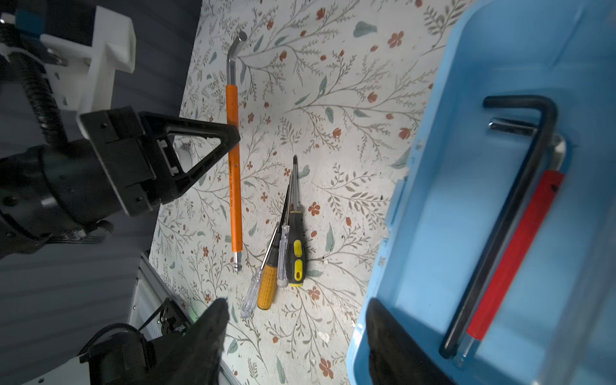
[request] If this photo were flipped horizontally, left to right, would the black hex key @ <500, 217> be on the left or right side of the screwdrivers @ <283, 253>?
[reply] left
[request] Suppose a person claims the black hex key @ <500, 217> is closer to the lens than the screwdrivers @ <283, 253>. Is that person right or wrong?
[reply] right
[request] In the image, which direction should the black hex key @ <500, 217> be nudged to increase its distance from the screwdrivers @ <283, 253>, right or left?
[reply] right
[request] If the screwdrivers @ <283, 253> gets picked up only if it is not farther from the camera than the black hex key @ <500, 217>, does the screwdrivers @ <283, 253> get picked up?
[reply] no
